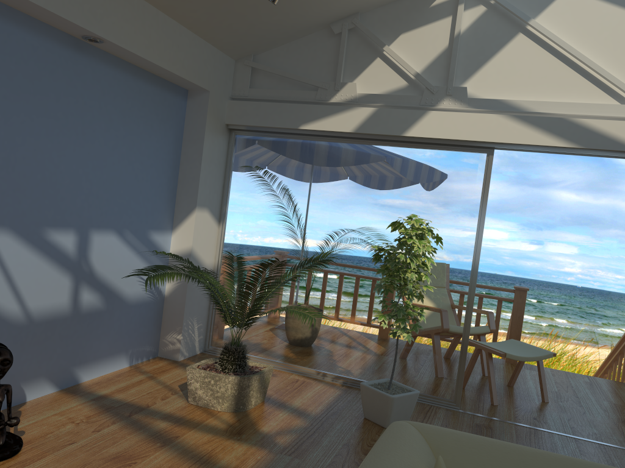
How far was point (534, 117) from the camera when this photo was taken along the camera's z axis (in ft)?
12.5

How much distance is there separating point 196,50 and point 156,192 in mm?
1112

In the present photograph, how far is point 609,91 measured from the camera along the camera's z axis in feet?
12.3

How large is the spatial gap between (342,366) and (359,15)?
2.83 metres

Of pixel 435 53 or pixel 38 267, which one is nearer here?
pixel 38 267

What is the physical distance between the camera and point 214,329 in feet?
15.7

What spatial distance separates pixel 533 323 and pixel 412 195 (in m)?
6.93

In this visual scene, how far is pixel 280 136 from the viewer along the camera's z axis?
457 centimetres

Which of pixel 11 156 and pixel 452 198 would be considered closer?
pixel 11 156

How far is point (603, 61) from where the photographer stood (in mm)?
3759

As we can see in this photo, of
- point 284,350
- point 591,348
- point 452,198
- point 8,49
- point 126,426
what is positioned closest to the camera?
point 8,49

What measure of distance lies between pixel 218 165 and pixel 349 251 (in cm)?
134

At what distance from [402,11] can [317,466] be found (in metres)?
3.34

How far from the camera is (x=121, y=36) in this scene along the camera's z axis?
3.31 metres

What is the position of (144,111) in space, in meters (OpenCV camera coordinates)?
(-1.21, -0.89, 3.92)

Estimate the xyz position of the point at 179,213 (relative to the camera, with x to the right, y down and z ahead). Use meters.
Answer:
(-1.09, -0.17, 4.42)

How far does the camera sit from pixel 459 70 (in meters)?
4.08

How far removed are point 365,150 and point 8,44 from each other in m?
2.54

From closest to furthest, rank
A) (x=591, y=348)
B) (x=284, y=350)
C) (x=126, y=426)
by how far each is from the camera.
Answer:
(x=126, y=426) < (x=284, y=350) < (x=591, y=348)

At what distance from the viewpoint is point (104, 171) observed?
360 centimetres

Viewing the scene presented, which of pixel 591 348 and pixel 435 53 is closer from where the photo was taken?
pixel 435 53

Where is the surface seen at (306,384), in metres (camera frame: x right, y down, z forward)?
(-0.05, 1.17, 4.22)

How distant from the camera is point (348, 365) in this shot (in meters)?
4.37
